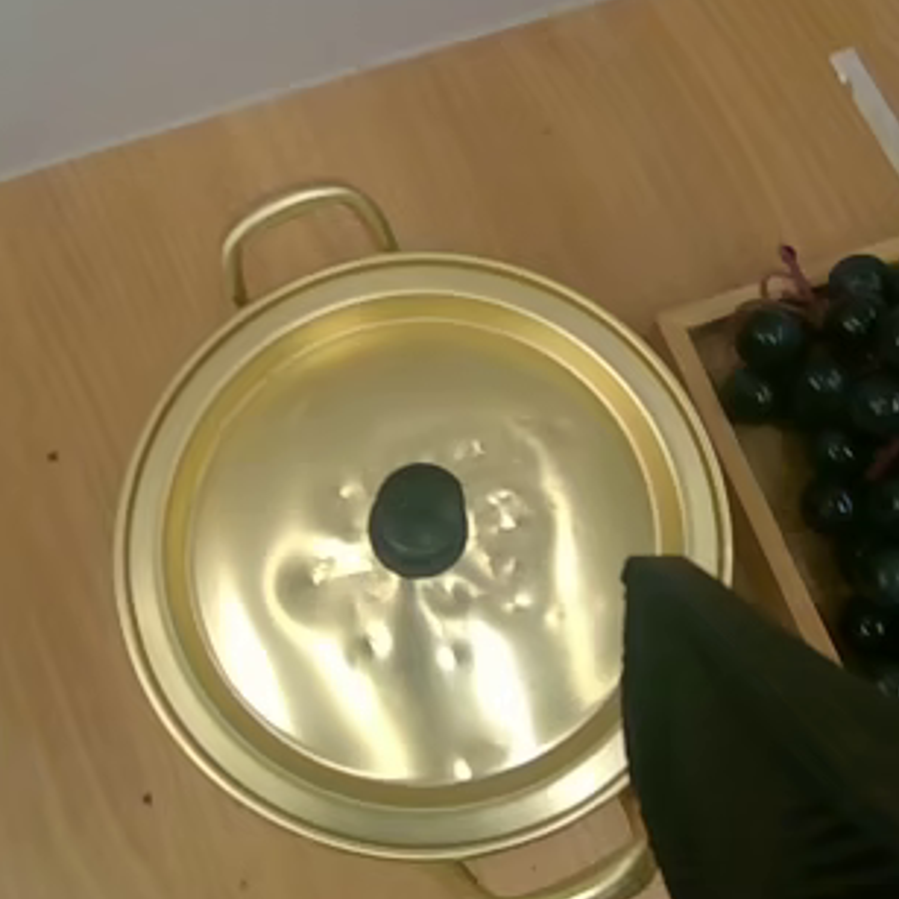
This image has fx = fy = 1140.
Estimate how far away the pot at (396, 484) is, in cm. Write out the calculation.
Physical size: about 16.9 cm
Opposite edges: (307, 837), (565, 288)
Apparent size = sqrt((565 - 307)^2 + (837 - 288)^2) = 607 px
Distance = focal length * physical size / apparent size = 1140 * 16.9 / 607 = 31.7 cm
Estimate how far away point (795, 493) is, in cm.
39.0
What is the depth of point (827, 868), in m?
0.073
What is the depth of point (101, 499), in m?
0.398
